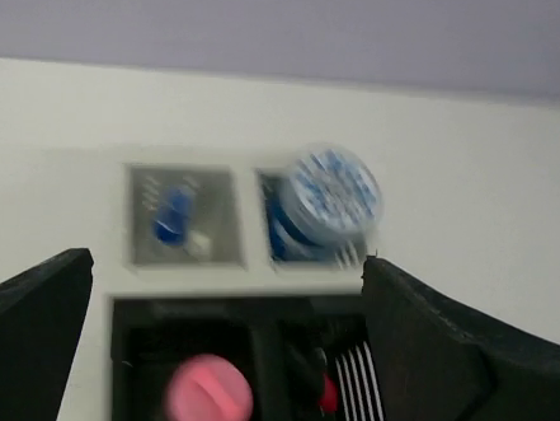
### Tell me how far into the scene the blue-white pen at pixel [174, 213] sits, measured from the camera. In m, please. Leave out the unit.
0.312

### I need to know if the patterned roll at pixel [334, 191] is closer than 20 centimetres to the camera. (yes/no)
No.

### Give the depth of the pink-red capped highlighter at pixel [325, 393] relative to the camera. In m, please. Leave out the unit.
0.366

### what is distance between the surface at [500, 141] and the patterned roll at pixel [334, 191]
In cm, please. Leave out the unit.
41.2

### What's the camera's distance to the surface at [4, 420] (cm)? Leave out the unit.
9.4

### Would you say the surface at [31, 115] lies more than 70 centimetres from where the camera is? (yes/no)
No.

